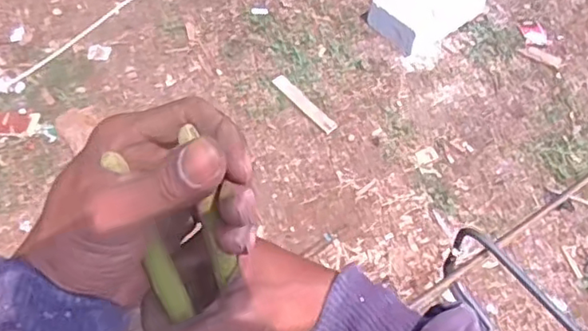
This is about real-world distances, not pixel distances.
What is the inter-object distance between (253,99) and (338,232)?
1.575 ft

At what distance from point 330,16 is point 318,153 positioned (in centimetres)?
56.7

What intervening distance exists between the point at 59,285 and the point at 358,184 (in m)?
1.396

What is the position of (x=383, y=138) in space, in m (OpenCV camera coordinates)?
(0.251, -0.076, 1.710)

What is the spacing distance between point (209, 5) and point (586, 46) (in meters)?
1.239

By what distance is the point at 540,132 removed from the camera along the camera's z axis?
1765 millimetres

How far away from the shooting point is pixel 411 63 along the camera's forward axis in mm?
1882

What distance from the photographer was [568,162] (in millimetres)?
1706

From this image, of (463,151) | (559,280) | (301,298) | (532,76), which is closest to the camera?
(301,298)

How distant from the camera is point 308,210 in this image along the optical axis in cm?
157.6

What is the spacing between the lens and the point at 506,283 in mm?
1481

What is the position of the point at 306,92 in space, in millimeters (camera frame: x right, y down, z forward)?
(38, -215, 1789)

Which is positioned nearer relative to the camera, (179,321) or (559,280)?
(179,321)

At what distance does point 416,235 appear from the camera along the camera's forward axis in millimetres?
1564

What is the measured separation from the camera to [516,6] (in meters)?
2.076

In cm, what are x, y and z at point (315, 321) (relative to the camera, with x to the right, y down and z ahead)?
(1.1, 8.3, 32.4)

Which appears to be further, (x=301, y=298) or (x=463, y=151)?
(x=463, y=151)

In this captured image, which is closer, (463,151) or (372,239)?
(372,239)

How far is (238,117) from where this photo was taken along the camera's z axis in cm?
174.2

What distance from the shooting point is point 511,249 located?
5.091 feet

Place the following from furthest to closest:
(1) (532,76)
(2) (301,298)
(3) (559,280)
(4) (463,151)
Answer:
(1) (532,76), (4) (463,151), (3) (559,280), (2) (301,298)

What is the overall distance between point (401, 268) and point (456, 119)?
20.03 inches

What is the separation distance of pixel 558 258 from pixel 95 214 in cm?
151.8
